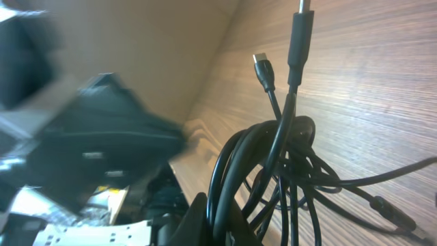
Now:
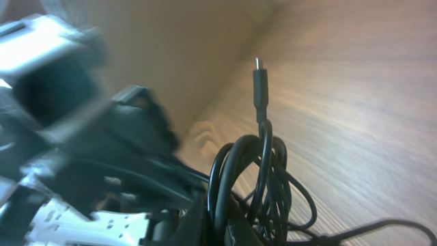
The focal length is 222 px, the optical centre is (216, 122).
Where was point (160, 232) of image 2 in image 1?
[164, 237]
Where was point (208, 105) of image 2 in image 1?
[195, 103]
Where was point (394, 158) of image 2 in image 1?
[377, 118]
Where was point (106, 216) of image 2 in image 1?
[108, 230]
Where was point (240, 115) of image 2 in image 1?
[227, 107]
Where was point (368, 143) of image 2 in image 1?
[350, 109]
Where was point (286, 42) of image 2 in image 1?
[258, 26]
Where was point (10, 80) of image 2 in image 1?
out of view
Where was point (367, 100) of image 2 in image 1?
[343, 67]
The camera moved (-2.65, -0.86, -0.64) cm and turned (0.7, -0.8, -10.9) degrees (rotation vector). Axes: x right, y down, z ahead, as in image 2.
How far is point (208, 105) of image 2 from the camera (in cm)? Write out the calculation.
In image 1: (195, 103)
Lens distortion: small
Without the rotation = (195, 103) rotated by (-0.7, 0.8, 10.9) degrees = (202, 102)
Parallax in x = 202 − 208 = -6 px, too small to triangulate
Depth by eye ≈ 94.6 cm
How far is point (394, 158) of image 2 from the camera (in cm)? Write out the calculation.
In image 1: (377, 118)
Lens distortion: small
Without the rotation = (377, 118) rotated by (-0.7, 0.8, 10.9) degrees = (379, 152)
Parallax in x = 379 − 394 = -15 px
Pixels from centre = 379 − 216 = 163 px
Depth = (focal length × move right − pixels from centre × move ahead) ÷ parallax = (222 × (-2.65) − 163 × (-0.64)) ÷ (-15) = (-588.3 − (-104.32)) ÷ (-15) = -483.98 ÷ (-15) = 32.3 cm
